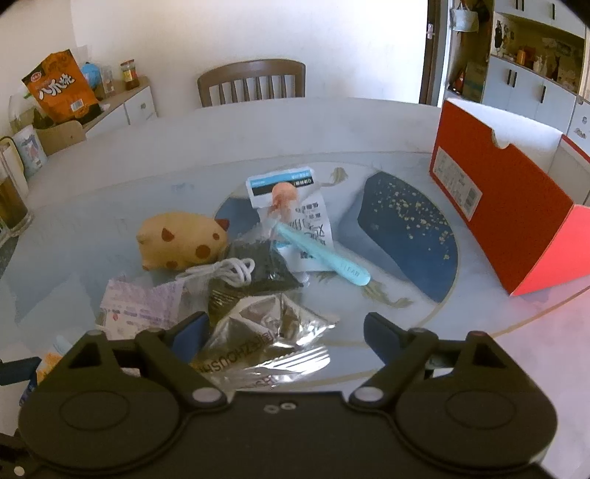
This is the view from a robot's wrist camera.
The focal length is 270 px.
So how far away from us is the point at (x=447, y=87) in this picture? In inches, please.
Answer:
87.1
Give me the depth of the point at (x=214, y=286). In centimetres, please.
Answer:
17.7
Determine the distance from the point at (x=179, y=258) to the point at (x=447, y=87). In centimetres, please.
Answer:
324.1
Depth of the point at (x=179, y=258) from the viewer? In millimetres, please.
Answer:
203
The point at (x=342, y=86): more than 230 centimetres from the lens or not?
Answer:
nope
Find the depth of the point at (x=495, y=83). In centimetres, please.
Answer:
151.6
